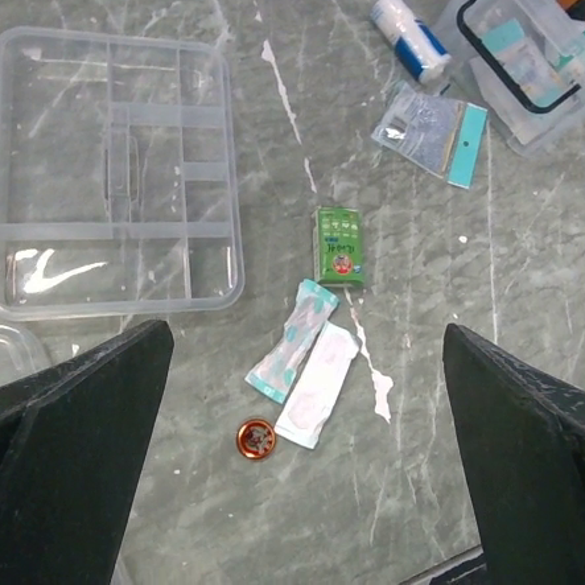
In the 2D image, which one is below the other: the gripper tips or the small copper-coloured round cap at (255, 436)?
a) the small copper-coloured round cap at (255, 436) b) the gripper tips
a
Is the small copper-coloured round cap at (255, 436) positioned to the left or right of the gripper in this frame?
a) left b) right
a
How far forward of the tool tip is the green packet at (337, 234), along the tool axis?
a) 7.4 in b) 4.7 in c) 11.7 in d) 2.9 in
a
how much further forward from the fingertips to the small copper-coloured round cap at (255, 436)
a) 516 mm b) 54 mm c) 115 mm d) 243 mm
b
